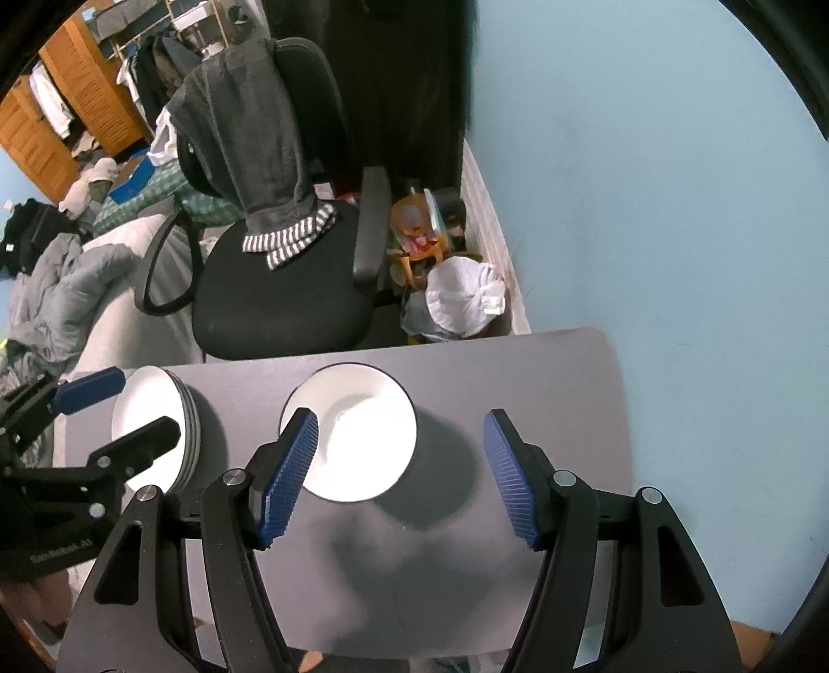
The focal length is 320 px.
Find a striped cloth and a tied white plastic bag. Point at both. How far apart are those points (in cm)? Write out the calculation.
Striped cloth: pixel (283, 244), depth ≈ 67.6 cm
Tied white plastic bag: pixel (465, 290), depth ≈ 72.7 cm
Difference in the image plane ≈ 43.0 cm
Depth difference = 72.7 − 67.6 = 5.1 cm
Straight-line distance = √(difference in the image plane² + depth difference²) = √(43.0² + 5.1²) = 43.3 cm
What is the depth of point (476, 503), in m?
0.288
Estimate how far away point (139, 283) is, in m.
0.521
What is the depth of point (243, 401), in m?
0.344
